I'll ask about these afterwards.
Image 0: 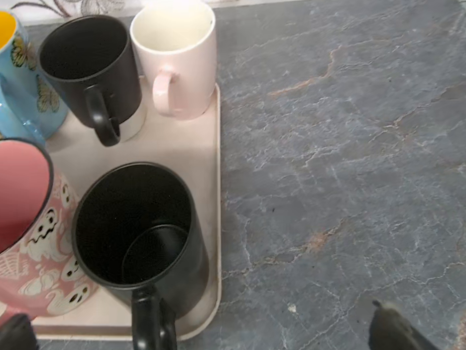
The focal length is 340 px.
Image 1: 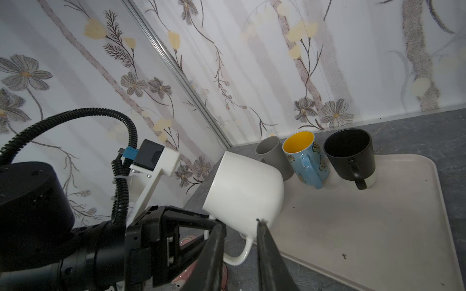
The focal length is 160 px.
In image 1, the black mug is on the right.
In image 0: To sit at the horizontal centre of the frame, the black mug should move right.
